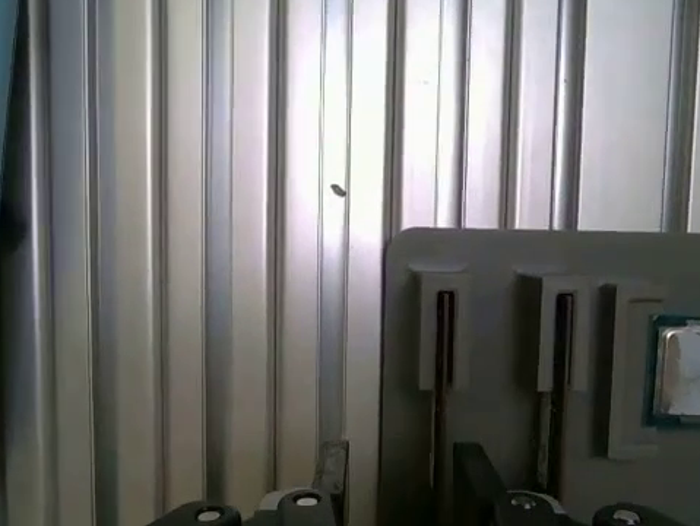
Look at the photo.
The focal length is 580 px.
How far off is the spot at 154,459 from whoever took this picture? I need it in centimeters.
Approximately 20.1 centimeters.
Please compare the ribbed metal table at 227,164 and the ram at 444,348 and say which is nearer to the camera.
The nearer one is the ram.
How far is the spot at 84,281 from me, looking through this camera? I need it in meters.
It's roughly 0.200 meters from the lens.
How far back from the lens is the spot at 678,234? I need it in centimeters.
It's roughly 19.2 centimeters from the lens.
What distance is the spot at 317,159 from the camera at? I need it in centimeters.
Looks like 20.0 centimeters.
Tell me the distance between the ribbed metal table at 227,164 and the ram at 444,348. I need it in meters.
About 0.096 meters, straight-line.
